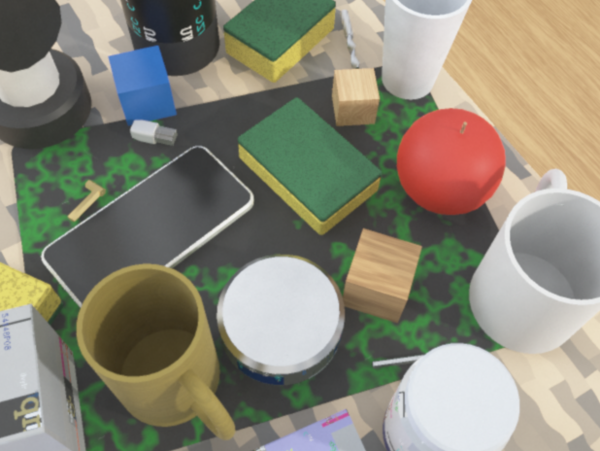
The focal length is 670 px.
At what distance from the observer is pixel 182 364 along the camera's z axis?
0.358m

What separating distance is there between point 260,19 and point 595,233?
1.066ft

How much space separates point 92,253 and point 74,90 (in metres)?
0.133

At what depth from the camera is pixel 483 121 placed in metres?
0.484

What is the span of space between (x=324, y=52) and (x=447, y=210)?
206 mm

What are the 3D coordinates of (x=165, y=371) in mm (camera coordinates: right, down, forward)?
(-70, 76, 354)

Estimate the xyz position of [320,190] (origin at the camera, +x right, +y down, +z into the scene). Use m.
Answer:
(0.016, -0.026, 0.500)

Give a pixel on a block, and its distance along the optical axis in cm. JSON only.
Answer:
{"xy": [381, 275], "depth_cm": 45.0}

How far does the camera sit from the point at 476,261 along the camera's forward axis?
0.504m

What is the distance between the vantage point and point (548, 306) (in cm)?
40.1

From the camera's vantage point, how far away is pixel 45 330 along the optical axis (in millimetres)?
404

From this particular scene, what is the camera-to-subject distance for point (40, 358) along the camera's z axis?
14.94 inches

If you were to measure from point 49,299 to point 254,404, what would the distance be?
0.507 feet

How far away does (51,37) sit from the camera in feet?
1.567

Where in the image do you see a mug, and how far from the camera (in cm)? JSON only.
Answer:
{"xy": [150, 339], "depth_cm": 46.5}

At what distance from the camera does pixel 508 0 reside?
63.04 inches
